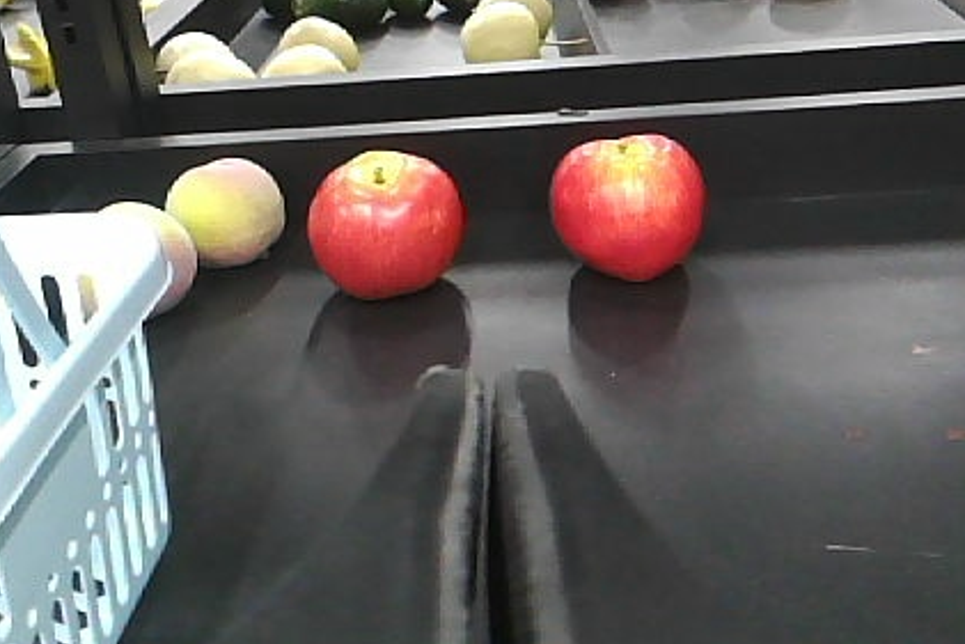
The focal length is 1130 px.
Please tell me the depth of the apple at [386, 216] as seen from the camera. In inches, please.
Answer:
It's 27.4 in away.
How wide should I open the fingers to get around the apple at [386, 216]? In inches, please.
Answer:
I'd put it at 3.9 in.
